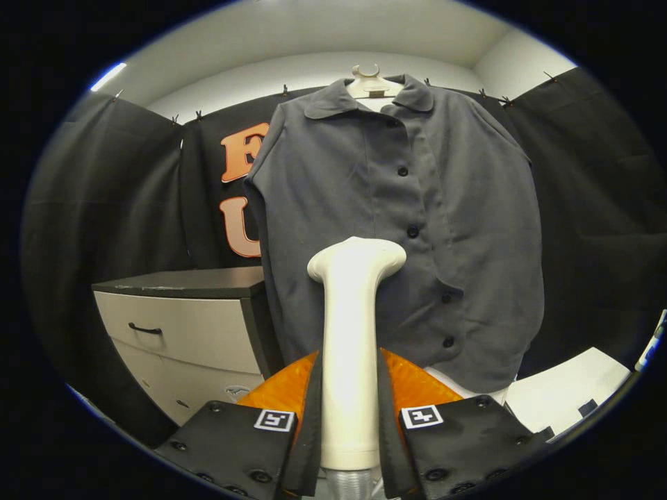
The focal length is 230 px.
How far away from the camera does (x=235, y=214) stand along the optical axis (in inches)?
38.98

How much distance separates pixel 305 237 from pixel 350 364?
0.222 metres

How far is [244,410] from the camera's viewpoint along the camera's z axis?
0.061m

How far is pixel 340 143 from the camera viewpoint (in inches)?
12.18

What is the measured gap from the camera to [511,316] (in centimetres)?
24.2

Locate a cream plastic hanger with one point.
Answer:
(370, 82)

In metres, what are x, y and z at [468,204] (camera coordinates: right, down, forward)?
(0.189, -0.076, 0.275)

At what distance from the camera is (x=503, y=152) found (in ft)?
0.838

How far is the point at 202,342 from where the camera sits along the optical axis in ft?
1.045

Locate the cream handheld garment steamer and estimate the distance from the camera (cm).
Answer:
(353, 333), 11.9 cm

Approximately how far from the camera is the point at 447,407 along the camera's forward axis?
2.22 inches

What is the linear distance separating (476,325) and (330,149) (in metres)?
0.365

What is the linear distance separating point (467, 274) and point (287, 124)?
40.1 centimetres

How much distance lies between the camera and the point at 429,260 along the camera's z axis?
27.8cm

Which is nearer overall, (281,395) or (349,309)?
(281,395)

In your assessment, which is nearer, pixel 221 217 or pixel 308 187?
pixel 308 187

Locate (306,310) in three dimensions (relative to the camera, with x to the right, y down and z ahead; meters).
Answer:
(-0.036, 0.089, 0.280)

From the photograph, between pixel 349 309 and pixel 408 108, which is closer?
pixel 349 309

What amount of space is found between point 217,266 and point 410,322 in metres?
1.026
